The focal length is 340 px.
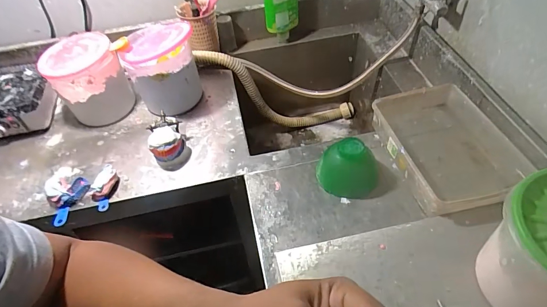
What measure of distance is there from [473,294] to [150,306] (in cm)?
45.4

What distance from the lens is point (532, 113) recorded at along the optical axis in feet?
2.040

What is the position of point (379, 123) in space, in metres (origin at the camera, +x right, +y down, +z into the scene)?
(0.226, -0.065, 0.728)

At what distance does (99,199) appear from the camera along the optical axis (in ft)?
2.228

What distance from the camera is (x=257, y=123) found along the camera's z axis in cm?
119.0

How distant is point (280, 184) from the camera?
0.683 metres

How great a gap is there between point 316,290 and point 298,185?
0.448 m

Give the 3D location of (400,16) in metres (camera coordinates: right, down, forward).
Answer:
(0.339, -0.366, 0.915)

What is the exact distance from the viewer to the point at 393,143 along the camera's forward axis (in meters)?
0.686

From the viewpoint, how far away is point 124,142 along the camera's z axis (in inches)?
31.14

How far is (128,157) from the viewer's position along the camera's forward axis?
29.88 inches

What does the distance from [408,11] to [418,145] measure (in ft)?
1.319

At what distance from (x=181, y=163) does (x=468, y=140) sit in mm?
590

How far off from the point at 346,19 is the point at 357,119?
1.080 feet

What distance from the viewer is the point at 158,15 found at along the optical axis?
93.6cm

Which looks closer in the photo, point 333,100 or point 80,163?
point 80,163

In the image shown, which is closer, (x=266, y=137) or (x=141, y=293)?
(x=141, y=293)

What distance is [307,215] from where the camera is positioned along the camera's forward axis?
24.76 inches

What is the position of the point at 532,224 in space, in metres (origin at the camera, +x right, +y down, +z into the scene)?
(0.300, 0.082, 0.395)

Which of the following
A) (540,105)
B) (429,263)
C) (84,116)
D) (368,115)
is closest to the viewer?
(429,263)

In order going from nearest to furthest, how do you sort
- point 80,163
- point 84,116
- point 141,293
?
point 141,293 → point 80,163 → point 84,116

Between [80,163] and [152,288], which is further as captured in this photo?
[80,163]

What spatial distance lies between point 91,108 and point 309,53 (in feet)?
2.172
